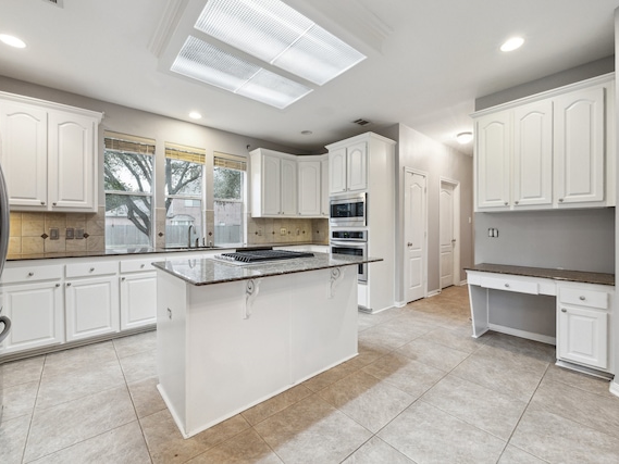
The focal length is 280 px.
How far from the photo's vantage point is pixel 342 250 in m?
4.45

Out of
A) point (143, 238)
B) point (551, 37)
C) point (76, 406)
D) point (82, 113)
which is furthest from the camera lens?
point (143, 238)

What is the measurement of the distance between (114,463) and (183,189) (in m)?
3.45

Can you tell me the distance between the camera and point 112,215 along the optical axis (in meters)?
3.64

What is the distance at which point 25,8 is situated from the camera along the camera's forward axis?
6.65 ft

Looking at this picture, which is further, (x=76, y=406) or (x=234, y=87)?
(x=234, y=87)

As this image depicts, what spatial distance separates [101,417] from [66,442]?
23 cm

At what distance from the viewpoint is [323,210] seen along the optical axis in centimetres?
533

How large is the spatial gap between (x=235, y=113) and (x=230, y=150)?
0.87 metres

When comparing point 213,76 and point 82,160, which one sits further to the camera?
point 82,160

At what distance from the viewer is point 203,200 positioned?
440 cm

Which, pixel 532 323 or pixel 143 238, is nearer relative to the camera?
pixel 532 323

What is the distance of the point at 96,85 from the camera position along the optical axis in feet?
10.3

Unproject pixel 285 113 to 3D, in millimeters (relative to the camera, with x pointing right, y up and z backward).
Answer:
(-350, 1689, -4038)

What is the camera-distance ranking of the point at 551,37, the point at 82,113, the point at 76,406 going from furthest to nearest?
the point at 82,113, the point at 551,37, the point at 76,406

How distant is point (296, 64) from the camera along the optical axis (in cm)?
251

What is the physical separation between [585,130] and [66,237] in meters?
5.45

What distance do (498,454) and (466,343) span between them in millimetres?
1645

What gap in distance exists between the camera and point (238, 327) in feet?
6.25

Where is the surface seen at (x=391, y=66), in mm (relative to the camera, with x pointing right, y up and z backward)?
(811, 1657, -2874)

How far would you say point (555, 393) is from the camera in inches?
86.7

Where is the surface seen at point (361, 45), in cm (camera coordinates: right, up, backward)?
(41, 149, -227)

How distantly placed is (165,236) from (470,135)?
5.02 metres
